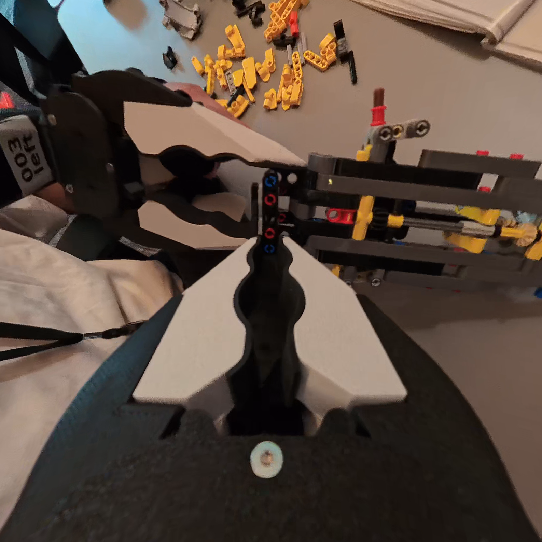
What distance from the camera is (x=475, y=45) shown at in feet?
0.710

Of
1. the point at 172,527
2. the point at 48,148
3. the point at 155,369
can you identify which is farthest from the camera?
the point at 48,148

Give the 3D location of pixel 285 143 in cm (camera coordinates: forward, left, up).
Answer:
(28.0, -1.4, 13.0)

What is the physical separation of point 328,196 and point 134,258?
1.463ft

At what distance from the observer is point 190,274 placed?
0.941ft

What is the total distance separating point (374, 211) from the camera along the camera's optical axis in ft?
0.463

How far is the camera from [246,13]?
31.3 centimetres

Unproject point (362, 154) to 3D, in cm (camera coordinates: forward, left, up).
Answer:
(13.5, -4.5, 5.7)

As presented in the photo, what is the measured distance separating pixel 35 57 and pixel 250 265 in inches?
50.35

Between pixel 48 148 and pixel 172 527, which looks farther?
pixel 48 148

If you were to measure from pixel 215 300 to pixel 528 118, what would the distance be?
0.260 metres

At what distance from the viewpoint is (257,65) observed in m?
0.293

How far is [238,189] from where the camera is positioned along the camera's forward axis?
29.6cm

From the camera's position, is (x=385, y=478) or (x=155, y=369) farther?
(x=155, y=369)

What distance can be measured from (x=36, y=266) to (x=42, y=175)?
0.549 feet

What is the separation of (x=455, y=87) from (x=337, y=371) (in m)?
0.264

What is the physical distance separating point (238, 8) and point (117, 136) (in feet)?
0.905

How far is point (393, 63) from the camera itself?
0.793 ft

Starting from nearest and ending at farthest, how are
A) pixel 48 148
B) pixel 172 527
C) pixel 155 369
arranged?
1. pixel 172 527
2. pixel 155 369
3. pixel 48 148

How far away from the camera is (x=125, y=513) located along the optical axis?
0.143ft

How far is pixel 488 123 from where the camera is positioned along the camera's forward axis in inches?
8.17

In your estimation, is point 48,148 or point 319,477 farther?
point 48,148

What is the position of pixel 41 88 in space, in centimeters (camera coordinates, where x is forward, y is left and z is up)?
(100.3, 84.0, 66.9)
